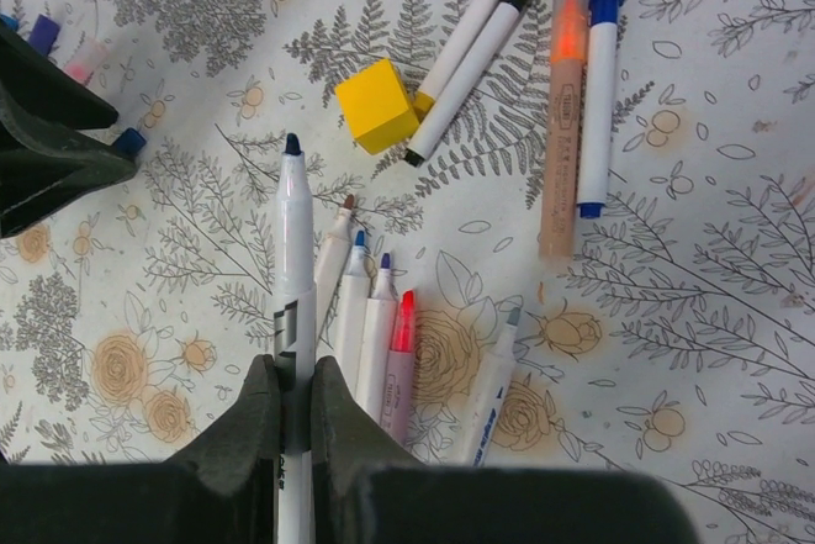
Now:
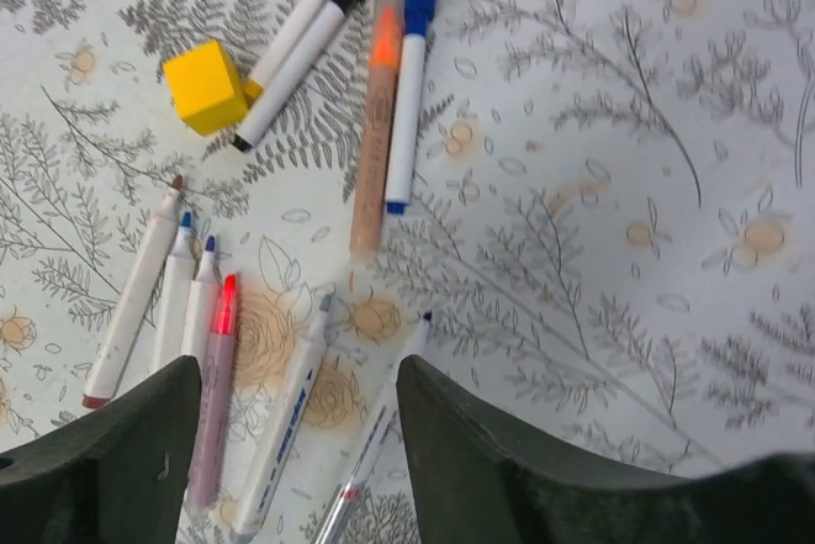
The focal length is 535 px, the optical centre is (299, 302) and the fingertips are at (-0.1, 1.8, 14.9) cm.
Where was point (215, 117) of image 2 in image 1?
[385, 134]
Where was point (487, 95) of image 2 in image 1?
[697, 75]
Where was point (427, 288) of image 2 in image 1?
[632, 295]
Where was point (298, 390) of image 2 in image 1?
[489, 410]
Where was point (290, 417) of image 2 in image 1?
[480, 439]
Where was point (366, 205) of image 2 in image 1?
[557, 209]
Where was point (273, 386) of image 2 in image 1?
[457, 406]
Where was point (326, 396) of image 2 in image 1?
[517, 416]
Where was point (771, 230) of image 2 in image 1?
out of view
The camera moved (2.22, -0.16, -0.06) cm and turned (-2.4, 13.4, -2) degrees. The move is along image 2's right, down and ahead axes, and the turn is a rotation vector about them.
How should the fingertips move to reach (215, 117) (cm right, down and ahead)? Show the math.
Match in image 1: (385, 134)
Lens distortion: small
Corrected for the turn = (385, 134) rotated by (2.4, -13.4, 2) degrees = (266, 112)
Disparity in x = 266 - 215 = 51 px
Pixels from centre = 266 - 299 = -33 px
Depth = (focal length * move right - pixels from centre * move ahead) / disparity = (535 * 2.22 - (-33) * (-0.06)) / 51 = (1187.7 - 1.98) / 51 = 1185.72 / 51 = 23.2 cm
Right of the camera = (x - centre x) * depth / focal length = (215 - 299) * 23.2 / 535 = -3.6 cm
Down from the camera = (y - centre y) * depth / focal length = (117 - 302) * 23.2 / 535 = -8.0 cm
From the fingertips = (right, down, depth) - fingertips = (-3.6, -8.0, 23.2) - (-0.1, 1.8, 14.9) = (-3.5, -9.8, 8.3) cm
Between the fingers? no
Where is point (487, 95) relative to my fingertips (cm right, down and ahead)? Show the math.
Match in image 1: (697, 75)
Lens distortion: small
Corrected for the turn = (697, 75) rotated by (2.4, -13.4, 2) degrees = (540, 90)
Disparity in x = 540 - 487 = 53 px
Pixels from centre = 540 - 299 = 241 px
Depth = (focal length * move right - pixels from centre * move ahead) / disparity = (535 * 2.22 - 241 * (-0.06)) / 53 = (1187.7 - (-14.46)) / 53 = 1202.16 / 53 = 22.7 cm
Right of the camera = (x - centre x) * depth / focal length = (487 - 299) * 22.7 / 535 = 8.0 cm
Down from the camera = (y - centre y) * depth / focal length = (95 - 302) * 22.7 / 535 = -8.8 cm
From the fingertips = (right, down, depth) - fingertips = (8.0, -8.8, 22.7) - (-0.1, 1.8, 14.9) = (8.1, -10.6, 7.8) cm
Between the fingers? no
